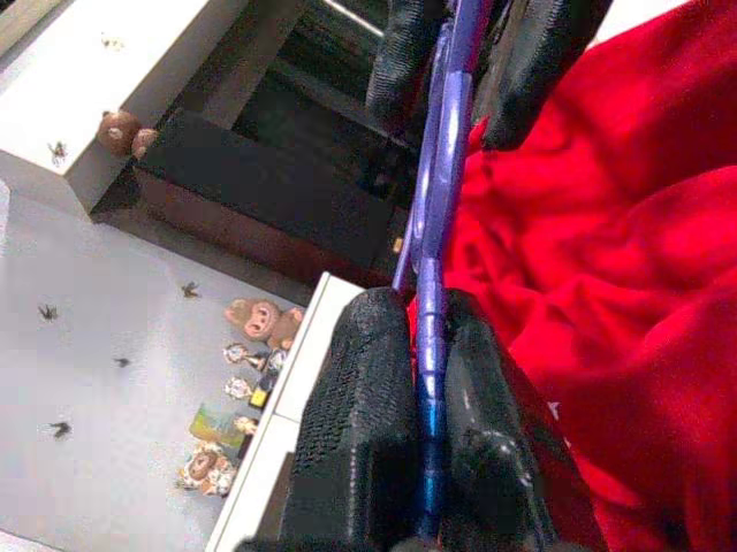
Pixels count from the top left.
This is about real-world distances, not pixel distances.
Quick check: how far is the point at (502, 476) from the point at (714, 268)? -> It's about 114mm.
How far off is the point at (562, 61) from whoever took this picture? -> The depth is 104mm.
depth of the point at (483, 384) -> Estimated at 63mm.
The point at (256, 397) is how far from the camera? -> 1257mm from the camera.
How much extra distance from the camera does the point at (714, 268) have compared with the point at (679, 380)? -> I'd say 21mm.
